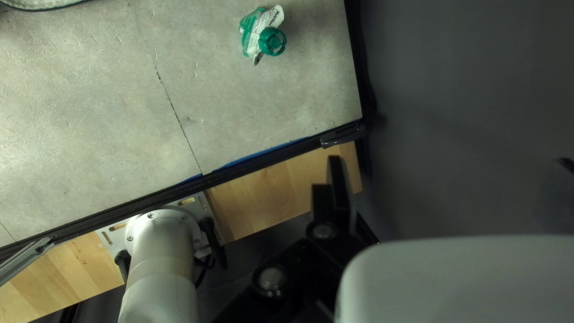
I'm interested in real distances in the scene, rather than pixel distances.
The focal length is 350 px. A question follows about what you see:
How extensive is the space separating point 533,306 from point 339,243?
4.8cm

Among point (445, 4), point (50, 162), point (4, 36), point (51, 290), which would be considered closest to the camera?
point (445, 4)

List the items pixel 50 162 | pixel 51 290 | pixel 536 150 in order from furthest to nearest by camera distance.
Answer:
pixel 51 290
pixel 50 162
pixel 536 150

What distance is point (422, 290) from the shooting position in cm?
7.0

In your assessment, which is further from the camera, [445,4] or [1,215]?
[1,215]

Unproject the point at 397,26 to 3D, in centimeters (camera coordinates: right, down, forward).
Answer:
(15.4, -18.8, 47.8)

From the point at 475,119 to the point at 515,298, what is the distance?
37.6cm

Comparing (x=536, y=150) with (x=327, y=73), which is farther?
(x=327, y=73)

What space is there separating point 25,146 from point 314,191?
540 mm

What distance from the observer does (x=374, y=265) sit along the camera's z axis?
0.077 metres

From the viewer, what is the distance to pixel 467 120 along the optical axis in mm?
405

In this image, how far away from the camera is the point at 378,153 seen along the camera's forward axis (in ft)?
2.168

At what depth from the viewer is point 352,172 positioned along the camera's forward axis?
68.5cm

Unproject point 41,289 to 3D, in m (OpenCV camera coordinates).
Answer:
(-0.425, 0.222, 0.612)

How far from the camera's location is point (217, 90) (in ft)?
1.793

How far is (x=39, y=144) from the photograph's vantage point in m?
0.513

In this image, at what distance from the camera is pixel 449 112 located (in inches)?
17.00

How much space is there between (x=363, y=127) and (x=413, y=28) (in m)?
0.206

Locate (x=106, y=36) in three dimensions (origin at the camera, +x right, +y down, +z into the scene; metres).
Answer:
(-0.246, -0.171, 0.476)

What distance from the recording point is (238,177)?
61.8cm

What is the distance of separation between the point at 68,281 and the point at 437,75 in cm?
68.3

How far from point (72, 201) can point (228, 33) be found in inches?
14.29

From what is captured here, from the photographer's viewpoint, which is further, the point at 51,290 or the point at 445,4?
the point at 51,290
